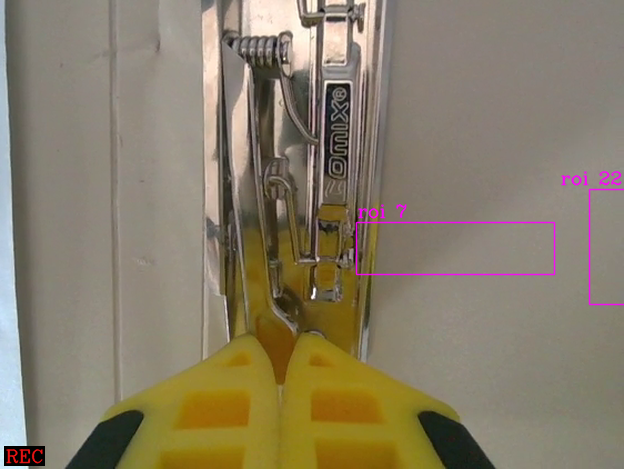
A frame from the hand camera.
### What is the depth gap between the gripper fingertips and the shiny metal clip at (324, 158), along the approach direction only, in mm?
14 millimetres

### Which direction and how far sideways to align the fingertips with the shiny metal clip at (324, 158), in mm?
9 millimetres to the right

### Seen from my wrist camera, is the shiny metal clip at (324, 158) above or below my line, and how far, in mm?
42 millimetres up

